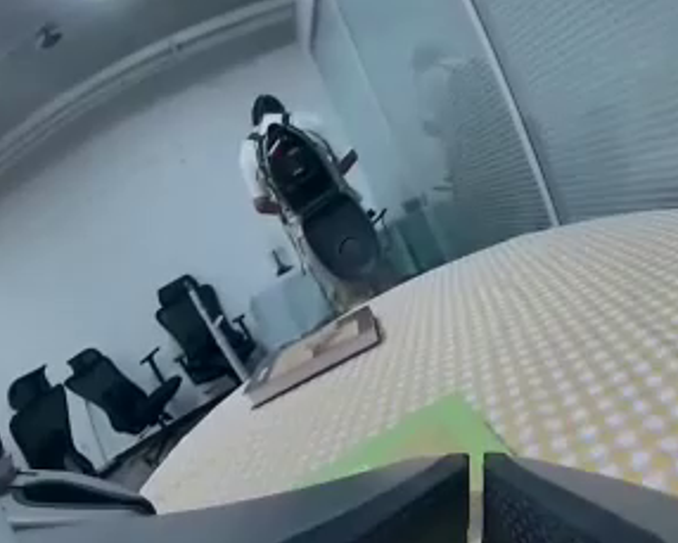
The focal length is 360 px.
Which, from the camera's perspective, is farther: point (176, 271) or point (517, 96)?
point (176, 271)

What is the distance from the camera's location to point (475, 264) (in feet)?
2.379

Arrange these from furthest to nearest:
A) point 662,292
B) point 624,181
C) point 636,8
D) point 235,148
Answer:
point 235,148 → point 624,181 → point 636,8 → point 662,292

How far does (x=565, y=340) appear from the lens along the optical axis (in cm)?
29.7

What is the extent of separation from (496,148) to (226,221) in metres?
2.556

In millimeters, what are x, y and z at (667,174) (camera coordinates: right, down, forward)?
(616, -205, 488)

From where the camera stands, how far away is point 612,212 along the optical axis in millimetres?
678

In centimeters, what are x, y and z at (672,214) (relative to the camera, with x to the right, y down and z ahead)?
(52.4, -10.2, 40.9)

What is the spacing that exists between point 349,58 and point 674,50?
1.945 meters

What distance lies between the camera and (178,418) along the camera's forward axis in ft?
10.288

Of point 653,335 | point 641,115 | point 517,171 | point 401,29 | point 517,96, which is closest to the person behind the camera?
point 653,335

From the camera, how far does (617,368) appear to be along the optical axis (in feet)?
0.715

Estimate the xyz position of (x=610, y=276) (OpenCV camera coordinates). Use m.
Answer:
(0.328, 0.004, 0.355)

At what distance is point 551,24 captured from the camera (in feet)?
2.010

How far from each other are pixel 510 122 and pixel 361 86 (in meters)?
1.386

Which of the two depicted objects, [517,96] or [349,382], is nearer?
[349,382]

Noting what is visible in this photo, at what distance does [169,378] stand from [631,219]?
11.456ft

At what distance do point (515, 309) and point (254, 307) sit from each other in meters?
2.444

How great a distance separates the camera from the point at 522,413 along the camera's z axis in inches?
9.58

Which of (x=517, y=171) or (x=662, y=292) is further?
(x=517, y=171)

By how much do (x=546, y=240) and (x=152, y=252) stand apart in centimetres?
320.8

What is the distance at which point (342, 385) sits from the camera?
49.9 centimetres

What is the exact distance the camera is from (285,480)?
13.75 inches
